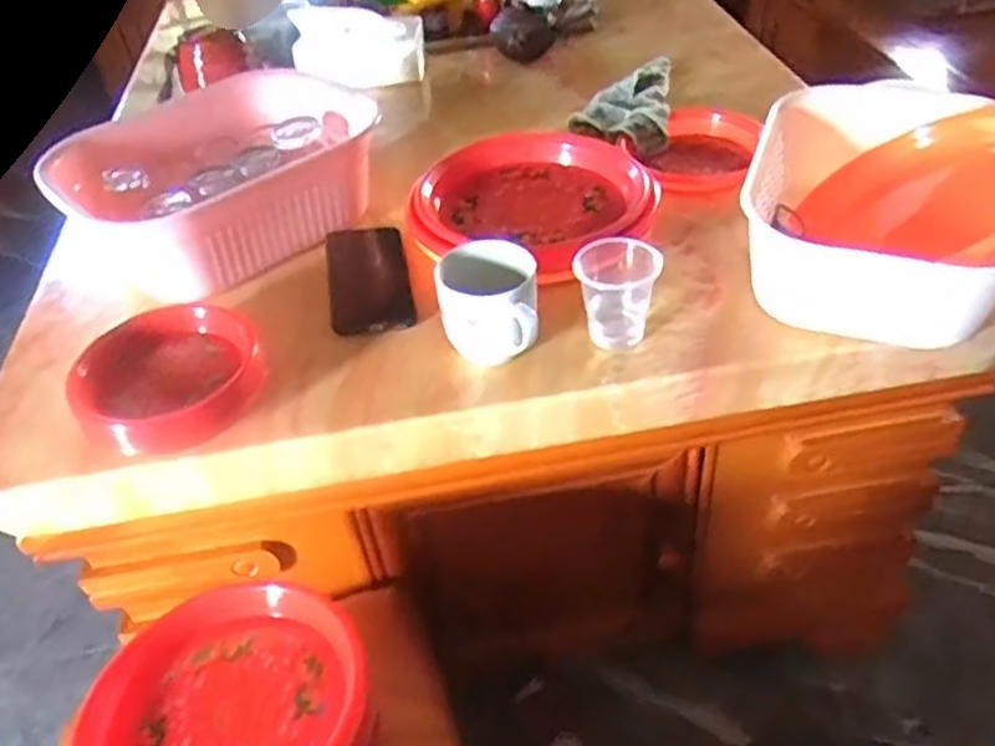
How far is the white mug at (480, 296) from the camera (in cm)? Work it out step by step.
Edges: (486, 239), (486, 367)
Physical span ≈ 10.2 cm
Apparent span = 367 - 239 = 128 px
Focal length ≈ 840 px
Distance = focal length × physical span / apparent span = 840 × 10.2 / 128 = 66.9 cm
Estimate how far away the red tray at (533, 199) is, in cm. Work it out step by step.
Edges: (417, 179), (647, 231)
Physical span ≈ 22.9 cm
Apparent span = √((647 - 417)² + (231 - 179)²) = 236 px
Distance = focal length × physical span / apparent span = 840 × 22.9 / 236 = 81.5 cm
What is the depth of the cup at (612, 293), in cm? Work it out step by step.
Edges: (618, 237), (618, 349)
Physical span ≈ 9.1 cm
Apparent span = 349 - 237 = 112 px
Distance = focal length × physical span / apparent span = 840 × 9.1 / 112 = 68.2 cm
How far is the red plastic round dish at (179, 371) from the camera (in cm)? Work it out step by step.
Edges: (66, 380), (265, 380)
Physical span ≈ 15.7 cm
Apparent span = 265 - 66 = 199 px
Distance = focal length × physical span / apparent span = 840 × 15.7 / 199 = 66.3 cm
